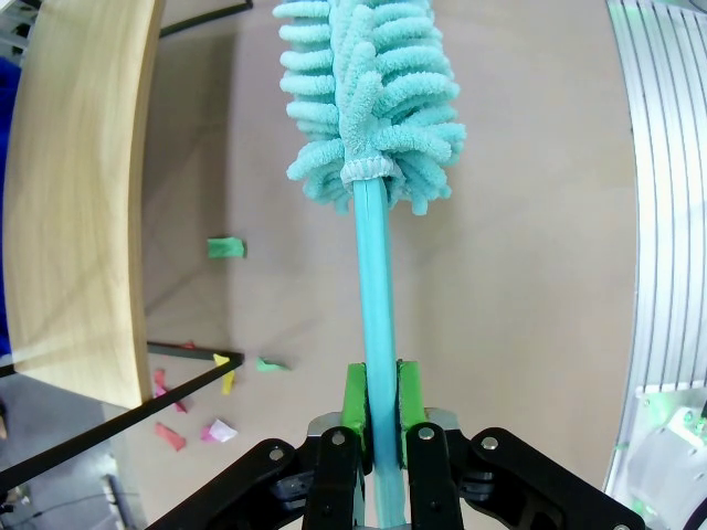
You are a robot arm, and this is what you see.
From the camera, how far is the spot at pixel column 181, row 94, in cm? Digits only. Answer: 40.6
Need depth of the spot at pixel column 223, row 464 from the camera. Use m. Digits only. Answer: 0.422
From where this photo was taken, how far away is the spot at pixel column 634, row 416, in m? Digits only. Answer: 0.444
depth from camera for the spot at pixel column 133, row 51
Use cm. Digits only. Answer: 23.4
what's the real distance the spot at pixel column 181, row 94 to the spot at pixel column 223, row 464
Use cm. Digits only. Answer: 43.9
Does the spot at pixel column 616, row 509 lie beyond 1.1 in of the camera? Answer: Yep
